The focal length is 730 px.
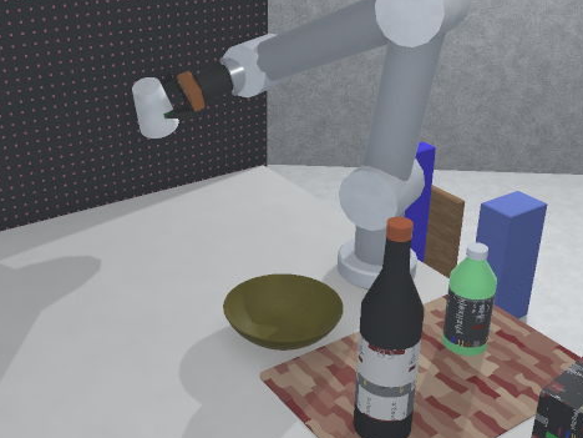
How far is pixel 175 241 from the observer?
141.9cm

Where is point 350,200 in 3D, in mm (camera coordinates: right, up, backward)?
(99, 32, -1234)

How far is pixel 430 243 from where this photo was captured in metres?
2.785

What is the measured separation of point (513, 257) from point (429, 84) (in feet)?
5.415

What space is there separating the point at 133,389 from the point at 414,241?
157.1cm

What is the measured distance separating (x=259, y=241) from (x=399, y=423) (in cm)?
56.8

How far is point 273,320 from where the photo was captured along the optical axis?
118.6cm

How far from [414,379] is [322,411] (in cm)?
15.1

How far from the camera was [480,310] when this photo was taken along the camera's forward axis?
42.57 inches

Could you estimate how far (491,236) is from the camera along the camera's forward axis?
262.7 centimetres

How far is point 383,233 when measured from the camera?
125.5 cm

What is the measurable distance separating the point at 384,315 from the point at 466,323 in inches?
10.81

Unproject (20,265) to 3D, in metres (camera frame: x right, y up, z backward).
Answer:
(-0.495, -0.084, -1.331)

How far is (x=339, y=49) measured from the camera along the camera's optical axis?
4.051ft

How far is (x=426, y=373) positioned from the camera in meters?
1.079

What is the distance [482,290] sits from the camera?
1.066 m

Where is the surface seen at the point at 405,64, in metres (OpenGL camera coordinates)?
(0.172, 0.233, -1.105)
